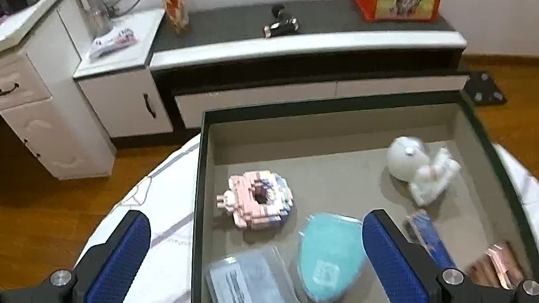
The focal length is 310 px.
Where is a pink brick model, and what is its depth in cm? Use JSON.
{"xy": [259, 201], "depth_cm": 26.9}
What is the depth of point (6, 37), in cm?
65.2
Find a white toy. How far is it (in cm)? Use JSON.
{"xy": [429, 176], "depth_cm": 23.7}
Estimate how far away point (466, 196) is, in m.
0.26
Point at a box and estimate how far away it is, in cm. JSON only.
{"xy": [415, 1], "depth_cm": 99.3}
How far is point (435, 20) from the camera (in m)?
1.05
